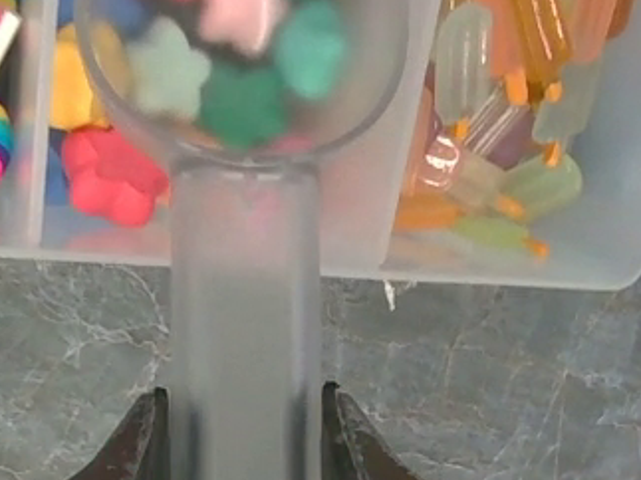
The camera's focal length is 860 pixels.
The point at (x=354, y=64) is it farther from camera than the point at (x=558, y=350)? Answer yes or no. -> No
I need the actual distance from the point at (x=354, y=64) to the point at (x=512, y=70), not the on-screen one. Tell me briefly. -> About 8.1 cm, straight-line.
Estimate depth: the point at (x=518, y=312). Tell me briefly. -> Around 27.6 cm.
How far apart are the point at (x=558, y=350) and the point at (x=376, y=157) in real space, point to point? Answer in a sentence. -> That's roughly 13.4 cm.
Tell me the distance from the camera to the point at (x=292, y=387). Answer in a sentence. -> It's 13.7 cm away.
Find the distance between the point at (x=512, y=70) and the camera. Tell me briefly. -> Roughly 21.9 cm from the viewpoint.
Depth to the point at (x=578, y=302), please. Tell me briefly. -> Somewhere near 28.5 cm.
